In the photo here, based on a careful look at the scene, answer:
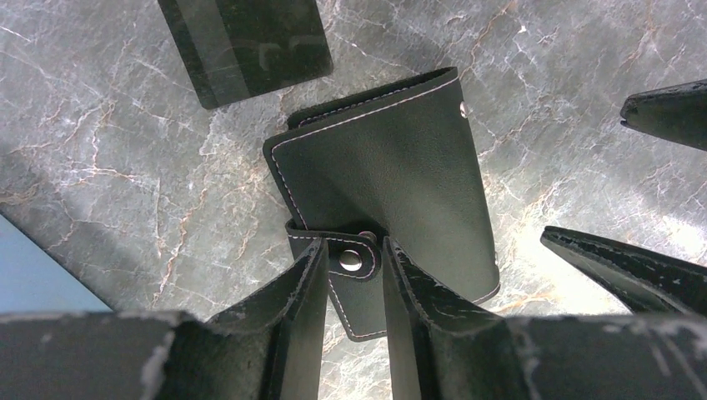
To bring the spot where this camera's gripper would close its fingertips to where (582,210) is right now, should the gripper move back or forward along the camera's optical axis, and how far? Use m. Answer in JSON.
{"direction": "forward", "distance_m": 0.030}

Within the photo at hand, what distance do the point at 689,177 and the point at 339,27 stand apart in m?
0.188

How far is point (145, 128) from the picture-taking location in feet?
0.458

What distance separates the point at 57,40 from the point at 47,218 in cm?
7.0

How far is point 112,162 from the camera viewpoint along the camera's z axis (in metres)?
0.142

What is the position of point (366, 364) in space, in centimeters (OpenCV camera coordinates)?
(0.4, 8.9, 19.5)

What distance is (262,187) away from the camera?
0.154m

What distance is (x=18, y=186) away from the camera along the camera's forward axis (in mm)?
141

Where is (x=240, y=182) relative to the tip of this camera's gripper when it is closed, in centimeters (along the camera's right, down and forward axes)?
(-4.8, -2.7, 0.3)

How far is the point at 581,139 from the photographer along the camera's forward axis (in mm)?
166

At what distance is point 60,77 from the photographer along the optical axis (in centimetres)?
13.0

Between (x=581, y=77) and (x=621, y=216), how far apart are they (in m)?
0.077

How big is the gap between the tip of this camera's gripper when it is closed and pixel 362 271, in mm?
11

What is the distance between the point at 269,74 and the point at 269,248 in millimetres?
75

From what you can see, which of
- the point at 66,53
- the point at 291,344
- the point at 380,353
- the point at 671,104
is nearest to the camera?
the point at 291,344

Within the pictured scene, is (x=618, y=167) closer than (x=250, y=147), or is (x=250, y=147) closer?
(x=250, y=147)

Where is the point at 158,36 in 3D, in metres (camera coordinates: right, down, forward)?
(-0.073, -0.060, 0.130)

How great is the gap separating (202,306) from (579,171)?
191 millimetres

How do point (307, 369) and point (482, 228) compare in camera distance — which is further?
point (482, 228)

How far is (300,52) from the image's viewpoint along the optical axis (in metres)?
0.137

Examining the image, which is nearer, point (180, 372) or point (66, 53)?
point (180, 372)

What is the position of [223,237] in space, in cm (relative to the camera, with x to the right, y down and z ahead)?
(-6.0, 1.6, 15.9)

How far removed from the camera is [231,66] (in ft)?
0.446

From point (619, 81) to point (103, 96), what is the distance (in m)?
0.214

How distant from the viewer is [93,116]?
0.136 m

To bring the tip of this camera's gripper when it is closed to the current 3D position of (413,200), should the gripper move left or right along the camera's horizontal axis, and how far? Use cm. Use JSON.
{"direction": "right", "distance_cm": 2.4}

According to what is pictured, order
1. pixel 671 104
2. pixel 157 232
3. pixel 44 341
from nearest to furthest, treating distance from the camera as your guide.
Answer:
1. pixel 44 341
2. pixel 671 104
3. pixel 157 232
